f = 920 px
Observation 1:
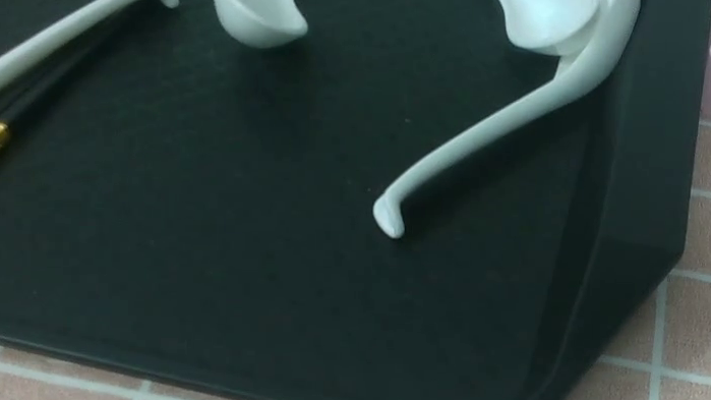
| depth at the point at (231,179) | 34.6 cm. |
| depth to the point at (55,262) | 32.3 cm. |
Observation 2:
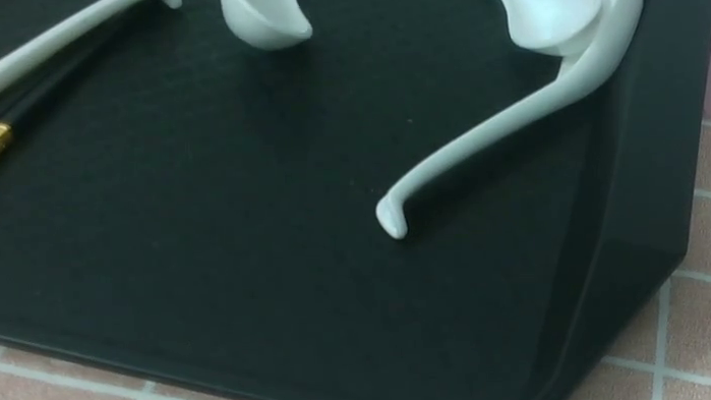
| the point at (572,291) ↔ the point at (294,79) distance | 15.7 cm. |
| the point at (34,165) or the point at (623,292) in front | The point at (623,292). |
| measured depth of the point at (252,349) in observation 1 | 29.2 cm. |
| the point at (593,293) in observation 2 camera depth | 27.1 cm. |
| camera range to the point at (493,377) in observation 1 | 27.9 cm. |
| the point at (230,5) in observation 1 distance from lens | 38.5 cm. |
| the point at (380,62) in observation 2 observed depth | 39.2 cm. |
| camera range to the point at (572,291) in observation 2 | 28.7 cm. |
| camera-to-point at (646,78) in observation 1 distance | 33.3 cm. |
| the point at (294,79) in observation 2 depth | 38.6 cm. |
